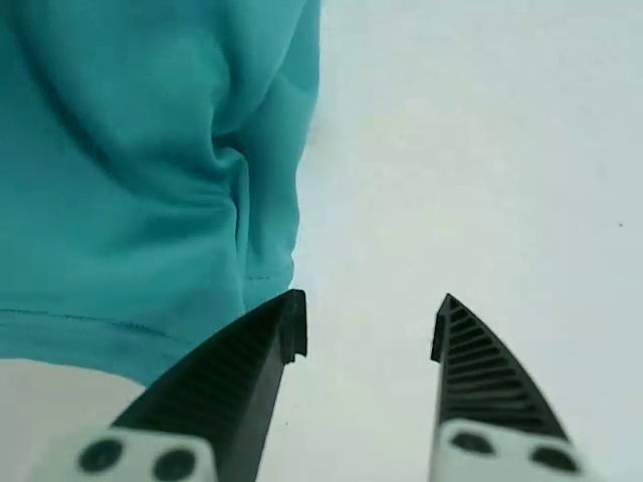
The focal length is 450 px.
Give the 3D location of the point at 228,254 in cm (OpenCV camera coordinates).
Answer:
(-3.6, 0.5, 16.1)

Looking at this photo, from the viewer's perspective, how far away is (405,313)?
20.7 cm

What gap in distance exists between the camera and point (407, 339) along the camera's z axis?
21.2 centimetres

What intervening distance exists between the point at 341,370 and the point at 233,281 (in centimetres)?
7.7

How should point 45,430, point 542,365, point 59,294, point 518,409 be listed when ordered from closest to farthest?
1. point 518,409
2. point 59,294
3. point 45,430
4. point 542,365

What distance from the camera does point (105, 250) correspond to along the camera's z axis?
6.20 inches

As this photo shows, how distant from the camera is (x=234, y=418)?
85 millimetres

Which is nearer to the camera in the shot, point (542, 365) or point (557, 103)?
point (557, 103)

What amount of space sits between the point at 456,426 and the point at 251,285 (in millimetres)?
107

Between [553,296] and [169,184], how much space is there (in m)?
0.18

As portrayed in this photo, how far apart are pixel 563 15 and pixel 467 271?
109 millimetres

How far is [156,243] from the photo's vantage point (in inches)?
6.28

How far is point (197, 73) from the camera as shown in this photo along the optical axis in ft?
0.44

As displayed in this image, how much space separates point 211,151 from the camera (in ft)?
0.49

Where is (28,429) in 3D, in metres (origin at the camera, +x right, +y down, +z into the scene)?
(-0.128, 0.080, 0.192)

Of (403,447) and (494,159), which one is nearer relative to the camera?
(494,159)

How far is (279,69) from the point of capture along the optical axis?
0.15 metres
